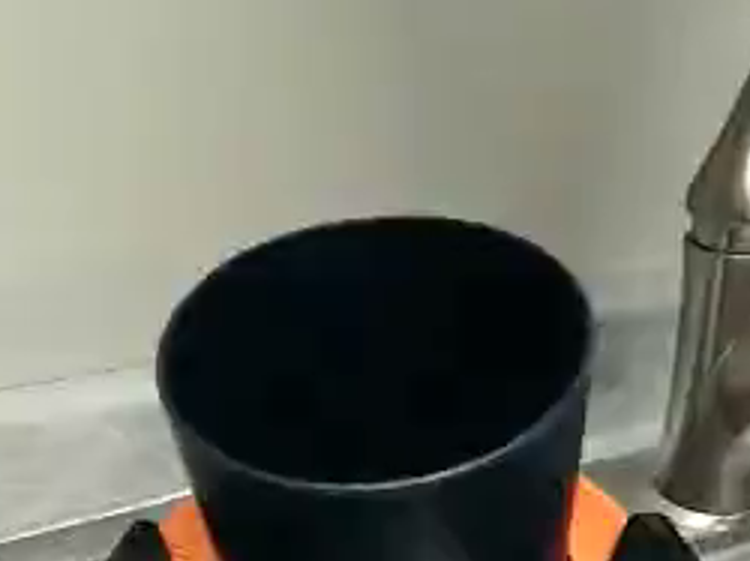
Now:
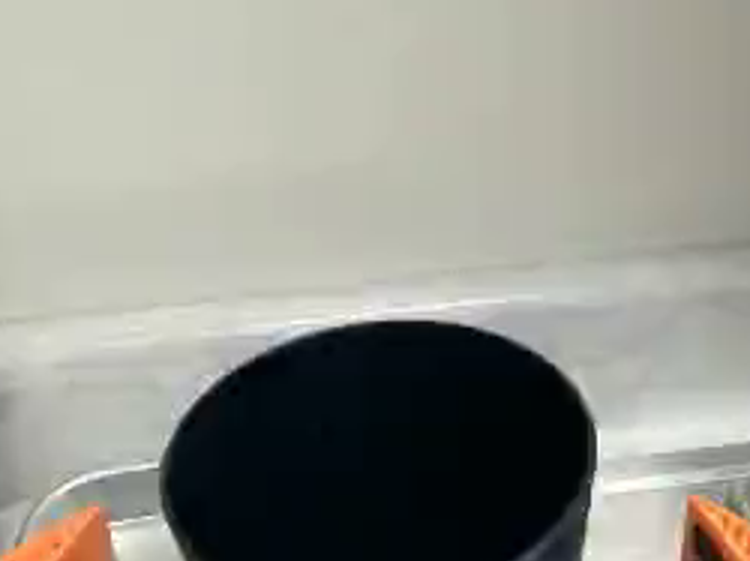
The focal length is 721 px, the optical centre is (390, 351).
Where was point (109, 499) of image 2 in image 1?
out of view
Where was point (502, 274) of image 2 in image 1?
hidden
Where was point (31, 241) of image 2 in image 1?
out of view
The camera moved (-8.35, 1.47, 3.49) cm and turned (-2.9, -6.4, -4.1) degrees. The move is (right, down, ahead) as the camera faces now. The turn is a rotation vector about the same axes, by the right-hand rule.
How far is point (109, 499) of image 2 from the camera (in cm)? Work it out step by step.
Match in image 1: out of view, so can't triangulate
Depth by eye ≈ 36.9 cm
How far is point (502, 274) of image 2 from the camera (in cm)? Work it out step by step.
Match in image 1: hidden, so can't triangulate
Depth by eye ≈ 37.6 cm
